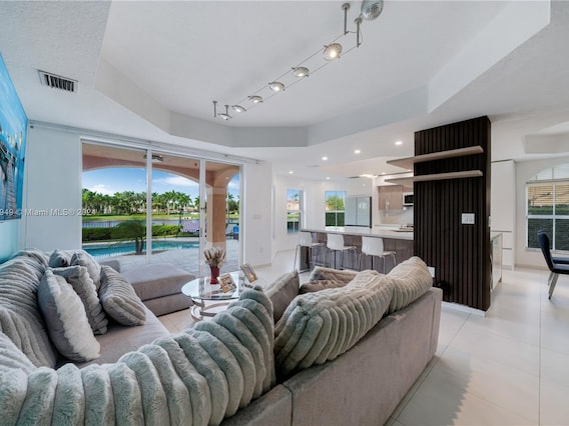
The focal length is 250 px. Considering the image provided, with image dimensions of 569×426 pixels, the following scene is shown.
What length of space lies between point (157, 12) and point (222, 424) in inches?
101

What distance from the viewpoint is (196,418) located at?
2.20 ft

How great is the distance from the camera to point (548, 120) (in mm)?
3047

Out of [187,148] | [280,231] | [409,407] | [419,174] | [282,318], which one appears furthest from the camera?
[280,231]

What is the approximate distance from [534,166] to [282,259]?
6224mm

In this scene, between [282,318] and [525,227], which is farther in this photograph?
[525,227]

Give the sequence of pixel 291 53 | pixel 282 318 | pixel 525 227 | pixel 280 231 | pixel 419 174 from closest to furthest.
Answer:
pixel 282 318
pixel 291 53
pixel 419 174
pixel 525 227
pixel 280 231

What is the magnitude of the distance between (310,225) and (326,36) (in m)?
7.15

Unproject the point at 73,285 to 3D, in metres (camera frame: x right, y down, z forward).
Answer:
(-1.43, 0.49, 1.70)

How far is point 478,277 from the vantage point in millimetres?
3098

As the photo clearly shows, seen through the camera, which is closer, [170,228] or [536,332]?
[536,332]

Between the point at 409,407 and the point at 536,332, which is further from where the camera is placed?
the point at 536,332

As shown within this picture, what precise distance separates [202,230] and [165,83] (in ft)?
9.21

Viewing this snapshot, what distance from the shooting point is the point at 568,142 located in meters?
4.58

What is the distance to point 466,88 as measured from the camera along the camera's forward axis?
234 centimetres

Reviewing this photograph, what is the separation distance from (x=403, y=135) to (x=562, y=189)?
432cm

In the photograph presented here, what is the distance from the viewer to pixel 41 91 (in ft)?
8.08

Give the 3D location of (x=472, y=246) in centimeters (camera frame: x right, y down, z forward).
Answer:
(243, 44, 315)

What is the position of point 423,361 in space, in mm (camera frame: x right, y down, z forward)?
(1115, 1195, 1962)

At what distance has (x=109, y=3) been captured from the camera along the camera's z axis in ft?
4.80

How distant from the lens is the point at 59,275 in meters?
1.66

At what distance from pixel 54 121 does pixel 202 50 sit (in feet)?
8.27

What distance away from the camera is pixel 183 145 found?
445cm
